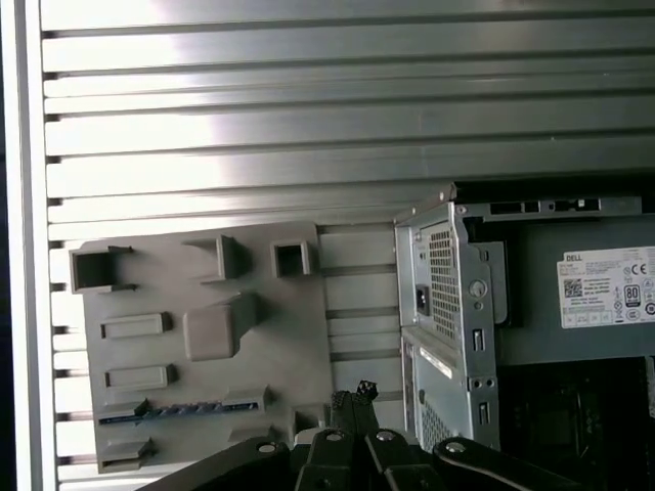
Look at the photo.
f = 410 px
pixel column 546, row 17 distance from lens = 38.8 cm.
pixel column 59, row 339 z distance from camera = 37.1 cm.
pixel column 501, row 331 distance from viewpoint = 22.2 cm.
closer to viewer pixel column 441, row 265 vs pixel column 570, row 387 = Pixel column 441, row 265.
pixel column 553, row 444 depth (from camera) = 35.9 cm.
